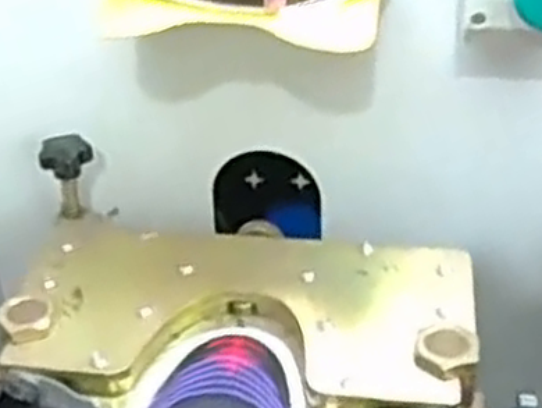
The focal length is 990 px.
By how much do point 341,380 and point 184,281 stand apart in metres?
0.134

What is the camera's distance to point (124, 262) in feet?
2.158

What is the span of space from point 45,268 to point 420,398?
258mm

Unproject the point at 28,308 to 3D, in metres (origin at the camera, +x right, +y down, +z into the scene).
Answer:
(-0.149, 0.064, 0.603)

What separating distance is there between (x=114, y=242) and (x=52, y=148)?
78 mm

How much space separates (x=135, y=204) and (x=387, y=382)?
0.859 feet

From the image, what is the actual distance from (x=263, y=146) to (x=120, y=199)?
11.7cm

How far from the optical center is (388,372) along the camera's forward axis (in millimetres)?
562

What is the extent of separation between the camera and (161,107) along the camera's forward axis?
693 millimetres

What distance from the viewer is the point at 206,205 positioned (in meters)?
0.727

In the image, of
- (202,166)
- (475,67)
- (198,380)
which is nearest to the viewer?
(198,380)

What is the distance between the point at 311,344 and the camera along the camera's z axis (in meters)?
0.587

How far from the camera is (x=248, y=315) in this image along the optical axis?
2.071ft

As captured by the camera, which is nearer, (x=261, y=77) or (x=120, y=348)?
(x=120, y=348)

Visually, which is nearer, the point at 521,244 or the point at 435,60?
the point at 435,60

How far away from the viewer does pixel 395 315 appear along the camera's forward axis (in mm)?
615

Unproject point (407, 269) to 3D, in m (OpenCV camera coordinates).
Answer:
(0.088, 0.042, 0.646)

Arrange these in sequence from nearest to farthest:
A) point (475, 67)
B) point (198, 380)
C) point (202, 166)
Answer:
point (198, 380) → point (475, 67) → point (202, 166)

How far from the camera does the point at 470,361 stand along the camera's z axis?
1.849 feet

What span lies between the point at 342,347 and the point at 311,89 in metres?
0.184

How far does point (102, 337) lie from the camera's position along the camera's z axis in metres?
0.601

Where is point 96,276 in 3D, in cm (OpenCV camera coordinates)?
(-11.4, 4.7, 64.6)

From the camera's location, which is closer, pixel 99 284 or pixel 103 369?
pixel 103 369
